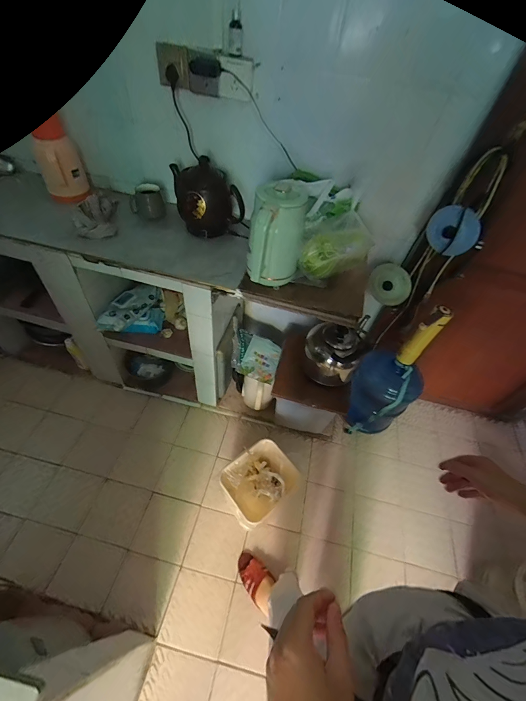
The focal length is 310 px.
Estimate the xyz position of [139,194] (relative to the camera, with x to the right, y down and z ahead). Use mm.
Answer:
(-416, -527, 1032)

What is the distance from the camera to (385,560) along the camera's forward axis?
1152 millimetres

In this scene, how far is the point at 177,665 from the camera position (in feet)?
3.002

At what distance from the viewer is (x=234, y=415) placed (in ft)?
4.715

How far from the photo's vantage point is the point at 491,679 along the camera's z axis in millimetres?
244

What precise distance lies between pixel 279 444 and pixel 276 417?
0.399 feet

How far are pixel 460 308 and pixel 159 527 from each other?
1407 millimetres

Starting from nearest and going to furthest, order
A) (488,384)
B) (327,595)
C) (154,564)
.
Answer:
(327,595), (154,564), (488,384)

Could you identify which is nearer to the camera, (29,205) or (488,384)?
(29,205)

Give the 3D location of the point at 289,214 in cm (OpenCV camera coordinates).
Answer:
(6.6, -33.7, 75.7)

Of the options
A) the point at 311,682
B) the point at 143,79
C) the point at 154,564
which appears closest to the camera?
the point at 311,682

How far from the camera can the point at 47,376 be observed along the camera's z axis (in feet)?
5.072

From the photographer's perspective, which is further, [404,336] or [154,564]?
[404,336]

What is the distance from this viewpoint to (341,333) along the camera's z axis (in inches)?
43.33

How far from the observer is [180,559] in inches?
42.56

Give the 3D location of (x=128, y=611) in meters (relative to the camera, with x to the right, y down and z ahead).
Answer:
(-0.433, 0.841, 0.982)

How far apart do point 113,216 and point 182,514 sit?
1.115m

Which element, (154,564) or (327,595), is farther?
(154,564)

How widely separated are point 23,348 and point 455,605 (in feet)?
6.093

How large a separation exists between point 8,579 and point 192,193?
137.3cm

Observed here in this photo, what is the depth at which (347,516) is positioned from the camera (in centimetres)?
122.8

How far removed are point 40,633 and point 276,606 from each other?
588 millimetres

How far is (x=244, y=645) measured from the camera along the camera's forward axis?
95.0 cm
